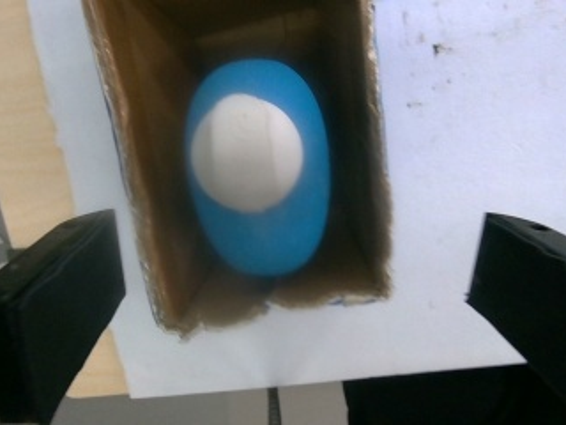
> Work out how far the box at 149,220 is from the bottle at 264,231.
5.1 centimetres.
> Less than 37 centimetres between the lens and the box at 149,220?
Yep.
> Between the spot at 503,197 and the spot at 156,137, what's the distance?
26.1 centimetres.
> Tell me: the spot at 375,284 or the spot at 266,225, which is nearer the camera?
The spot at 266,225.
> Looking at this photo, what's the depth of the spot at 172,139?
19.4 centimetres.
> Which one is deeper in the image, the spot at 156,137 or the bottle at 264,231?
The spot at 156,137.
